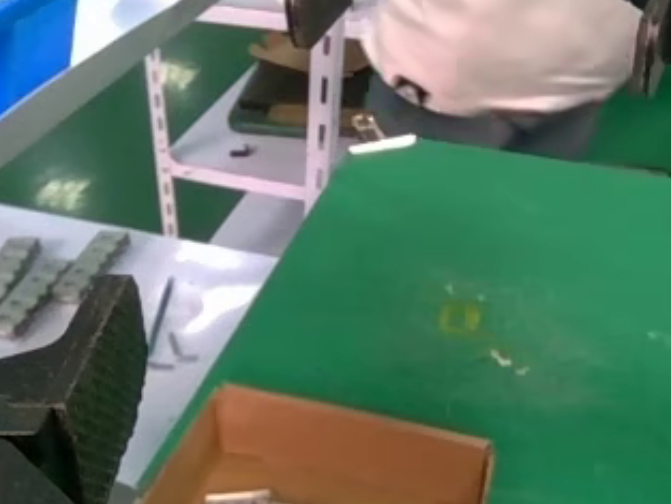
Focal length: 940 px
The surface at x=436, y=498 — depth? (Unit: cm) 58.3 cm.
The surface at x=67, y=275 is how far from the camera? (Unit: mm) 949 mm.
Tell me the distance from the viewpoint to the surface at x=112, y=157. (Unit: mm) 2414 mm.
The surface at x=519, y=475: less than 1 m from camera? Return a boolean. True
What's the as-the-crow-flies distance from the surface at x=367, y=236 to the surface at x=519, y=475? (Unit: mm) 295 mm.
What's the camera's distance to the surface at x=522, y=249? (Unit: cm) 82.4 cm.
